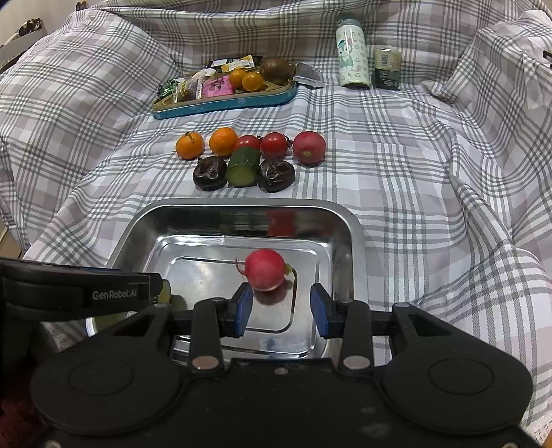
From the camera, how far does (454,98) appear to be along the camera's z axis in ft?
1.252

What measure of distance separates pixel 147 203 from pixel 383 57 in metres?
0.503

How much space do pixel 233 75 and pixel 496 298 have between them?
19.17 inches

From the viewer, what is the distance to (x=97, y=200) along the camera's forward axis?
12.33 inches

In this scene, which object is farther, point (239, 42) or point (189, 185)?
point (239, 42)

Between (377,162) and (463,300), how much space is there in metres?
0.205

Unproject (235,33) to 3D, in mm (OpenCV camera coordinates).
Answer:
(-111, -459, 476)

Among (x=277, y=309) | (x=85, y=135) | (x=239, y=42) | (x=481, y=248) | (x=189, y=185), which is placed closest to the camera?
(x=481, y=248)

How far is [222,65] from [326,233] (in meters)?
0.515

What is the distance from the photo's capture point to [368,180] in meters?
0.280

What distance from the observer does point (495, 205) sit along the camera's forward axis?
0.238m

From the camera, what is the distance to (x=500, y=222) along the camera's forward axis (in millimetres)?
150

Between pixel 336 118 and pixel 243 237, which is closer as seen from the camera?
pixel 243 237

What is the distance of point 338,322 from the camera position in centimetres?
9.2

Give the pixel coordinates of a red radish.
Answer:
(265, 269)

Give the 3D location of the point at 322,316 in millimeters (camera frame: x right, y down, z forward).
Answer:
(16, 37, 101)

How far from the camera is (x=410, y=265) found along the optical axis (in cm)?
22.6

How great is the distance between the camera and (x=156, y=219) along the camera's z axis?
274 mm

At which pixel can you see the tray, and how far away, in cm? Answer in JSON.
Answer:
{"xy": [241, 203], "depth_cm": 25.9}
